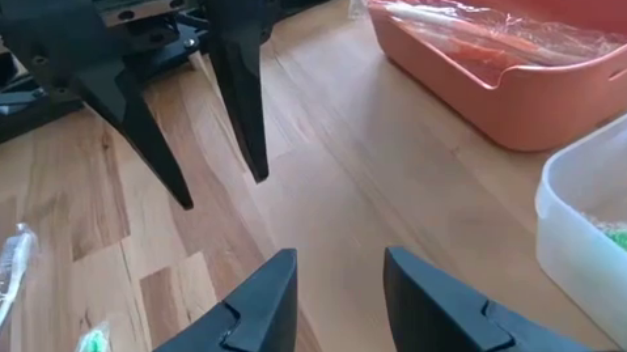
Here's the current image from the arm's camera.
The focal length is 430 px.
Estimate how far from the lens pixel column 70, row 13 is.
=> Close to 5 inches.
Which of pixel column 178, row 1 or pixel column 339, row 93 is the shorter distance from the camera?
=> Pixel column 178, row 1, by the look of it.
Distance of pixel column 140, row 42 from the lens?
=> Somewhere near 7 inches.
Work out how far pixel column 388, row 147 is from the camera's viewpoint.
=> Approximately 12 inches.
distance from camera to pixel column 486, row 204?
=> Its depth is about 10 inches.
